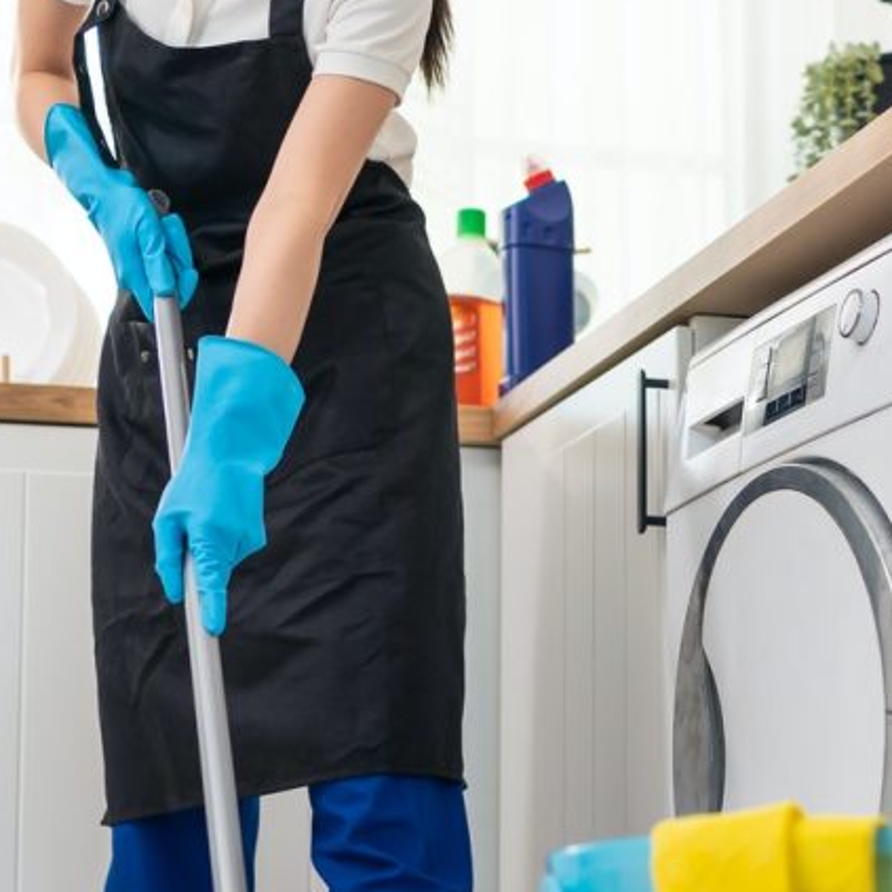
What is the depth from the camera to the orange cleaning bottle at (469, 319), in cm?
300.4
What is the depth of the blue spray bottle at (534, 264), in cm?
287.1
